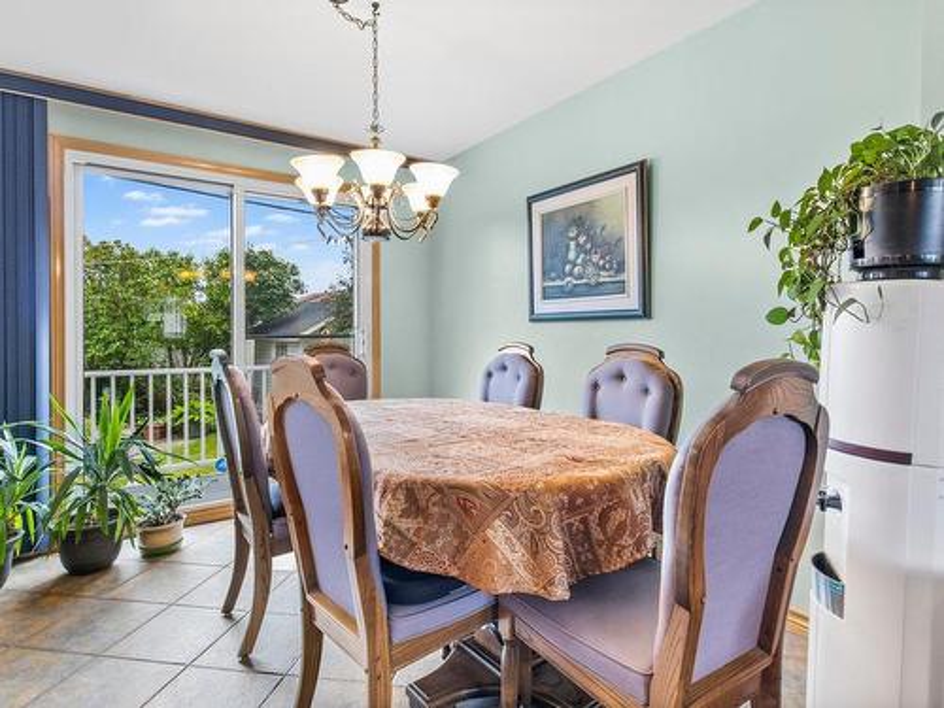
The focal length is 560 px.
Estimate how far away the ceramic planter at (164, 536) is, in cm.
293.7
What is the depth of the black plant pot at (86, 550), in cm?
270.1
